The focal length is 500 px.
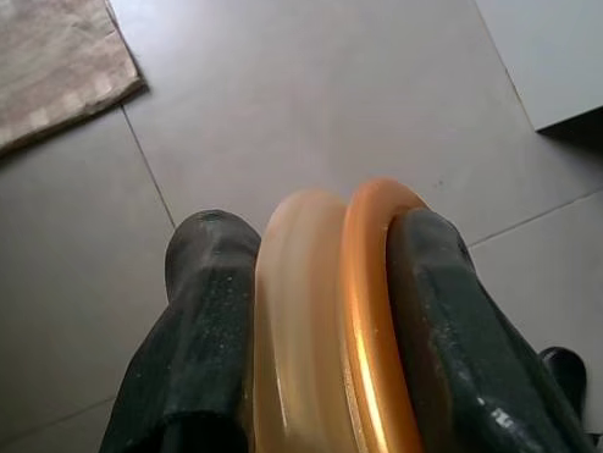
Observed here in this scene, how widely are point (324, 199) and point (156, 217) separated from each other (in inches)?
24.13

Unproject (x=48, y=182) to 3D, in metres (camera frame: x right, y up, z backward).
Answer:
(-0.355, 0.062, -0.681)

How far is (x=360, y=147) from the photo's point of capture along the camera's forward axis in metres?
0.68

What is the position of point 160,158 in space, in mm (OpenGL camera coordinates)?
(-196, 95, -680)

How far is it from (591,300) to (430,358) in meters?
0.74

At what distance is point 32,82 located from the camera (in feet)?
2.18

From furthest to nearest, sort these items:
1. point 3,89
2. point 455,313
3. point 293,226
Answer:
point 3,89, point 293,226, point 455,313

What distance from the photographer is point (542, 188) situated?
68.8cm

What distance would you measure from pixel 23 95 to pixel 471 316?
0.75 meters

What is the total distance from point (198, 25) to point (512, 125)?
451 mm

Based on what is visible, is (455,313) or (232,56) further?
(232,56)

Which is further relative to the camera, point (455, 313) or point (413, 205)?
point (413, 205)

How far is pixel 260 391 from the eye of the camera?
0.07 metres

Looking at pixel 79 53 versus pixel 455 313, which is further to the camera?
pixel 79 53

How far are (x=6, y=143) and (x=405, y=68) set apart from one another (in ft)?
1.84

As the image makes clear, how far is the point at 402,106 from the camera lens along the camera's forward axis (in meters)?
0.68

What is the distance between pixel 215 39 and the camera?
67.4 cm

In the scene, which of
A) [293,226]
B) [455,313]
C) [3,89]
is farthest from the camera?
[3,89]

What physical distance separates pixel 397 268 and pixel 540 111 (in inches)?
25.66

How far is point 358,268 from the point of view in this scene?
0.08 m

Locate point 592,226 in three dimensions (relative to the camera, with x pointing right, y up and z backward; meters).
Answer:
(0.400, 0.000, -0.691)

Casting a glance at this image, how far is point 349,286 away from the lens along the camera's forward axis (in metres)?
0.08

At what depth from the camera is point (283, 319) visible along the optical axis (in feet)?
0.26
